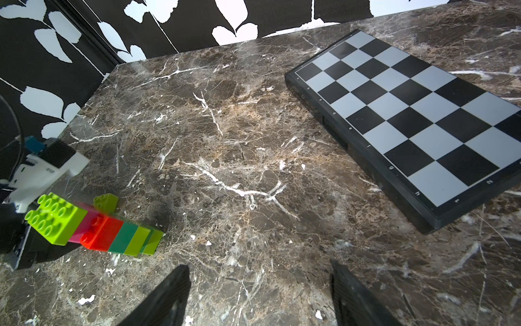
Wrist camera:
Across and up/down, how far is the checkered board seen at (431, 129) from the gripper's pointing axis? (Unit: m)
The sideways and vertical offset from the gripper's axis to the checkered board seen at (431, 129) is 0.188 m to the right and 0.034 m up.
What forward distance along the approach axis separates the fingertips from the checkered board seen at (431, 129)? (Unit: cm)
13.4 cm in the pointing direction.
